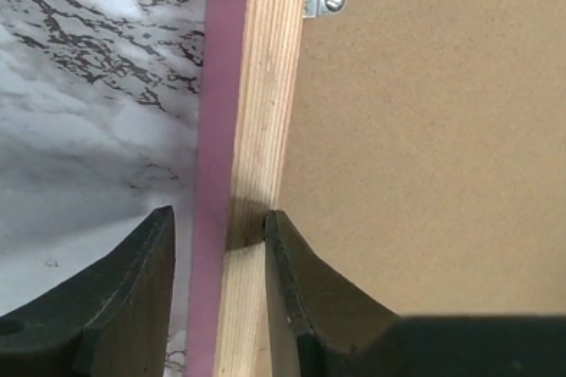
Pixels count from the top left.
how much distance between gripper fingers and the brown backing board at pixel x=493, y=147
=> about 11.3 cm
